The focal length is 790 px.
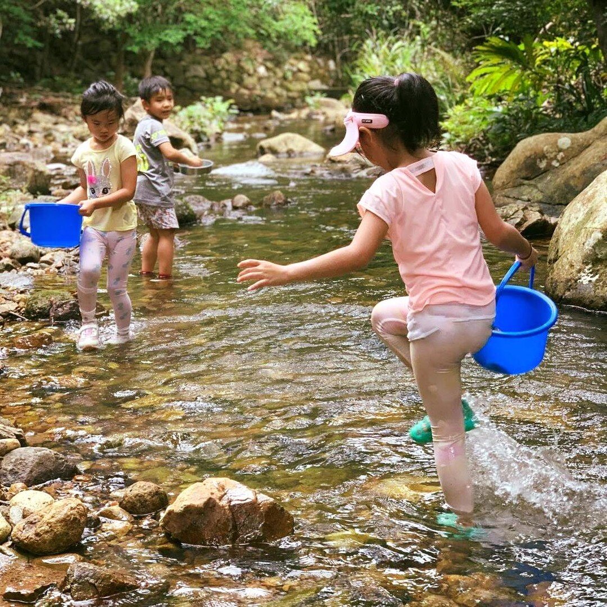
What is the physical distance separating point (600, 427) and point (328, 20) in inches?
992

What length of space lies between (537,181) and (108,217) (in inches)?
209

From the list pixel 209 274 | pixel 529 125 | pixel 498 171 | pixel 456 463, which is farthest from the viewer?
pixel 529 125

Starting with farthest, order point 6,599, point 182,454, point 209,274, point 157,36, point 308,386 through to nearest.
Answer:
point 157,36 > point 209,274 > point 308,386 > point 182,454 > point 6,599

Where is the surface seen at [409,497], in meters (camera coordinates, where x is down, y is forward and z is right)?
(0.72, 2.92, 0.39)

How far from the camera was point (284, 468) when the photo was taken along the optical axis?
318 centimetres

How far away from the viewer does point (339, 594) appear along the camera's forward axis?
2.33 metres

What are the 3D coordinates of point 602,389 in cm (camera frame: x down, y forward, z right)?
(42, 383, 145)

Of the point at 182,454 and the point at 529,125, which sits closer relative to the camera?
the point at 182,454

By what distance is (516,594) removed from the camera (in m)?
2.29

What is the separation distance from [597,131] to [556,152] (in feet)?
1.48

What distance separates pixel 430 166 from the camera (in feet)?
8.16

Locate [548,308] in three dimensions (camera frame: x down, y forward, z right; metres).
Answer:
(0.02, 2.72, 0.84)

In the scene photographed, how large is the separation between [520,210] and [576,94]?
4.01 meters

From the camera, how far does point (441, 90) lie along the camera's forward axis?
46.2ft

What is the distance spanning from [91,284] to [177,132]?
9.85 m

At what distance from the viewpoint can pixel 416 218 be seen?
8.14 feet

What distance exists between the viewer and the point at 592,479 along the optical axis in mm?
2979

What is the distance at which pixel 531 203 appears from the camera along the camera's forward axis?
27.0 feet

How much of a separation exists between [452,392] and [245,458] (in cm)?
104

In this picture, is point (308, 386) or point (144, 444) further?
point (308, 386)

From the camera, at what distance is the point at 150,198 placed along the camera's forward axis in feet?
19.9

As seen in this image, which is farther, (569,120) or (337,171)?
(337,171)
